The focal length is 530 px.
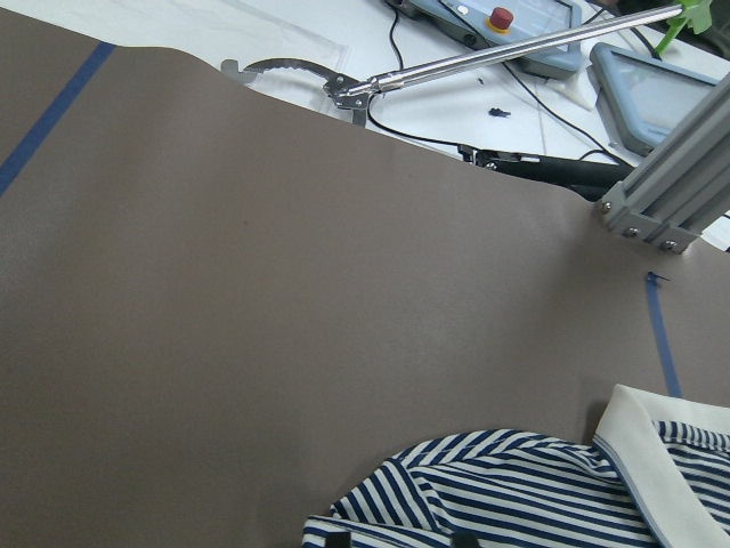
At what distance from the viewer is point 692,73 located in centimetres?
83.5

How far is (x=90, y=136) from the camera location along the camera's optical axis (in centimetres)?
30.0

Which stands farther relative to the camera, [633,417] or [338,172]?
[338,172]

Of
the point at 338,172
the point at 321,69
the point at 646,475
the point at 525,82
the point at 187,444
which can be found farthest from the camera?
the point at 525,82

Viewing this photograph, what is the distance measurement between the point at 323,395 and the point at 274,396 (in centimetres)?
2.4

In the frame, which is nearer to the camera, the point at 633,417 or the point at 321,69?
the point at 633,417

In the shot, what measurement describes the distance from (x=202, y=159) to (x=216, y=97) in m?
0.059

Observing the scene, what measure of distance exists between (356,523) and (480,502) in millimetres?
66

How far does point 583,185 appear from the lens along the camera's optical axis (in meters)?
0.518

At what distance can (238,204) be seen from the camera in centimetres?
30.6

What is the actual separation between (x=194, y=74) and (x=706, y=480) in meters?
0.400

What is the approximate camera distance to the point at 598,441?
28.3cm

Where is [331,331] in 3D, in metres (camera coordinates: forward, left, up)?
(0.276, 0.018, -0.028)

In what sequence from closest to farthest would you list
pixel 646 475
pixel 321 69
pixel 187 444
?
pixel 187 444, pixel 646 475, pixel 321 69

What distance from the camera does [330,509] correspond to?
22.4 centimetres

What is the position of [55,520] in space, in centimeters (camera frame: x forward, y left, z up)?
(19.4, 11.4, -8.9)

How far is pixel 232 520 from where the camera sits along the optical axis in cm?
21.2

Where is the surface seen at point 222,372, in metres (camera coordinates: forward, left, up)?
(0.246, 0.066, -0.044)

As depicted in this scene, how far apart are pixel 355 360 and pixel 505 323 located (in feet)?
0.331

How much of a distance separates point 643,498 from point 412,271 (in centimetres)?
17.0

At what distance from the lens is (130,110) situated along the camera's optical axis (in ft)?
1.052

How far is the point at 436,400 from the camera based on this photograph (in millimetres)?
273

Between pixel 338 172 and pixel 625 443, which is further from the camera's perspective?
pixel 338 172
